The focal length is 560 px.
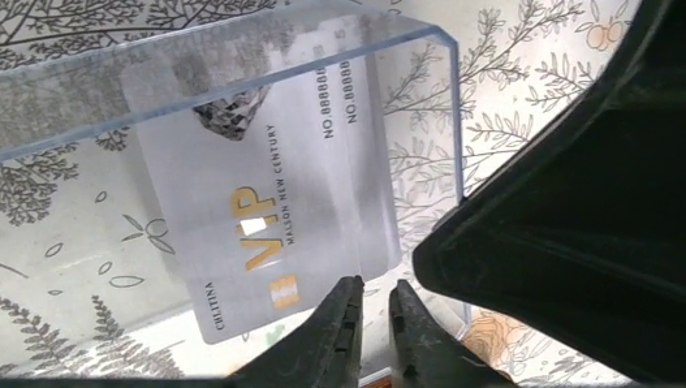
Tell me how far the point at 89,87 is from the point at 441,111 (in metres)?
0.119

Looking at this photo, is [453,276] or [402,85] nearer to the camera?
[453,276]

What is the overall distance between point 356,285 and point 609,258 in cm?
5.9

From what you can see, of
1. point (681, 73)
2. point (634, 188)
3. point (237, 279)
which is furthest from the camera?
point (237, 279)

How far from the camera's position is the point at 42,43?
0.488 feet

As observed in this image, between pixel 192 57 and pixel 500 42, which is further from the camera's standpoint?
pixel 500 42

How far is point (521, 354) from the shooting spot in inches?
11.45

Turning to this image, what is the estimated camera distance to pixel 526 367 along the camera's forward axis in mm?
299

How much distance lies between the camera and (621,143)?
10.3 cm

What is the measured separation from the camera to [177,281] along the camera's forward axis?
0.627ft

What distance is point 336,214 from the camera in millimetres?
188

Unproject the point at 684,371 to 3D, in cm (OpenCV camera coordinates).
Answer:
(7.0, 3.6, 10.8)

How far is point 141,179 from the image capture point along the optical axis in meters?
0.172

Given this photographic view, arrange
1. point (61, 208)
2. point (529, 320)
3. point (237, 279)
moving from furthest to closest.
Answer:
point (237, 279) > point (61, 208) > point (529, 320)

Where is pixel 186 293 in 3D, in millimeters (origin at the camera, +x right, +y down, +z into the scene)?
(-53, 34, 194)

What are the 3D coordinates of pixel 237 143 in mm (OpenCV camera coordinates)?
(-30, -14, 164)

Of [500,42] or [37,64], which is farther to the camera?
[500,42]

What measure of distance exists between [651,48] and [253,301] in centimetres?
14.7

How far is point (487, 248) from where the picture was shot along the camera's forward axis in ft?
0.448

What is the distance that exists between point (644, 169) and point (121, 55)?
129 millimetres

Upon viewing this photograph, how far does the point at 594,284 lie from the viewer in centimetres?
12.1

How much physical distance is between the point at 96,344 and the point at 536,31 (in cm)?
19.1

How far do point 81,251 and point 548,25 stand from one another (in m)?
0.180
